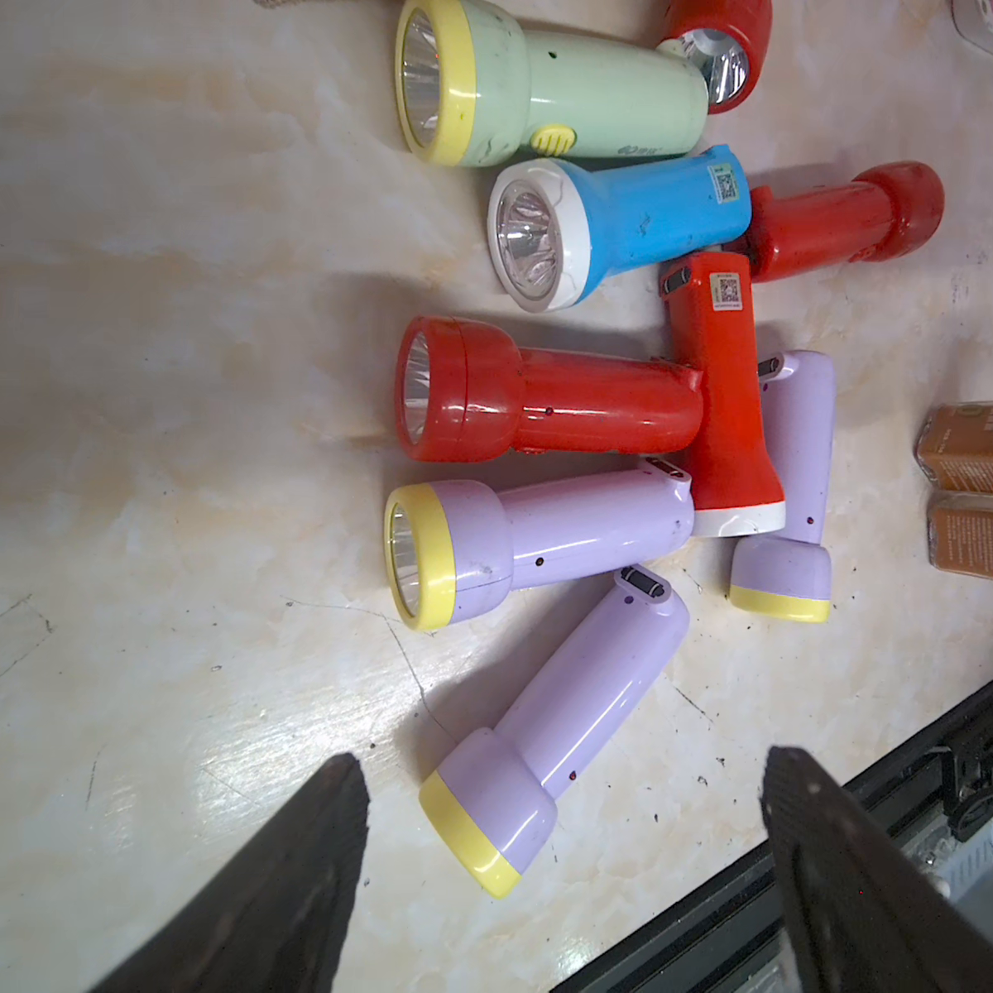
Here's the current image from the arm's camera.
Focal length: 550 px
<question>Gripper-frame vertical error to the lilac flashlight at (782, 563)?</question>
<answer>Down 6.2 cm.</answer>
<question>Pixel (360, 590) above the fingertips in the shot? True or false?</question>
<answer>True.</answer>
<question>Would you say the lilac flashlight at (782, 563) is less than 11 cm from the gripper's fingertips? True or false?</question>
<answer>False.</answer>
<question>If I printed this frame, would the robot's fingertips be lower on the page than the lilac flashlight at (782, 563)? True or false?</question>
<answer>True.</answer>
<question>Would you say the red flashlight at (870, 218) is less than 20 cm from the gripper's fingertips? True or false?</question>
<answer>False.</answer>
